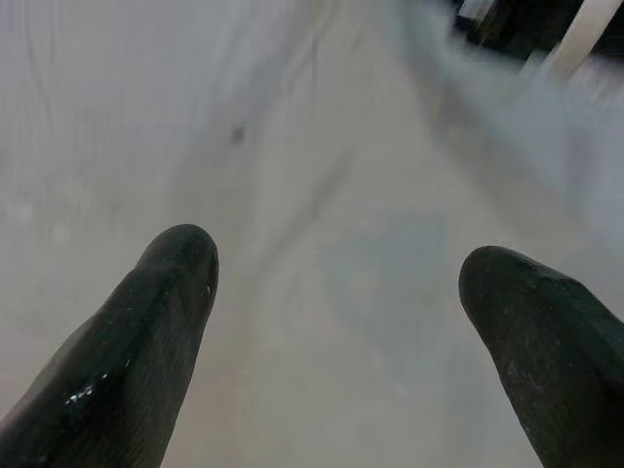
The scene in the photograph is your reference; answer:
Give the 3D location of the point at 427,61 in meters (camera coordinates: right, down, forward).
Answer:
(0.075, -0.116, 0.265)

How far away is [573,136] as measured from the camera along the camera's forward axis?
0.317 metres

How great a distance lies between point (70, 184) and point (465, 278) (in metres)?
0.263

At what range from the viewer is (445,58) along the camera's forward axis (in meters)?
0.266

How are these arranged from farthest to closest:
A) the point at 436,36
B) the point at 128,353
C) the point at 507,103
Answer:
the point at 507,103 → the point at 436,36 → the point at 128,353

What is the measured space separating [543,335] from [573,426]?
0.015m

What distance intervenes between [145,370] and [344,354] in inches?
14.08

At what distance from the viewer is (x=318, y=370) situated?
0.406m

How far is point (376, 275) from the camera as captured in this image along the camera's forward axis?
356 mm

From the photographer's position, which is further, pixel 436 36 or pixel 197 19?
pixel 436 36

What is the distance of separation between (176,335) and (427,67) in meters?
0.255

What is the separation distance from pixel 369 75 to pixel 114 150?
0.573 feet

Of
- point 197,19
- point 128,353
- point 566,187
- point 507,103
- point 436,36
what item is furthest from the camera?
point 566,187

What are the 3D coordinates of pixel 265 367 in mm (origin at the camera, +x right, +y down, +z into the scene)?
(-50, 130, 388)

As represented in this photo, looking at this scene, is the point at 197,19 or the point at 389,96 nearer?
the point at 197,19

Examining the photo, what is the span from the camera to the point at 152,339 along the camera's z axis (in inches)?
2.51

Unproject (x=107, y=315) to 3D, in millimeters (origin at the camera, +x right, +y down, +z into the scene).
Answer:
(-34, 13, 64)

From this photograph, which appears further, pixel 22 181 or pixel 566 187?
pixel 566 187

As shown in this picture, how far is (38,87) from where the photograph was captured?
0.230 meters

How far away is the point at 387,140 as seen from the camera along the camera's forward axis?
0.290 metres

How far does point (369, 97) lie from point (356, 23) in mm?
47

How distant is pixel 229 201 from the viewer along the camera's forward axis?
0.291m

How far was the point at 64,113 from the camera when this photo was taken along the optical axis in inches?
9.43
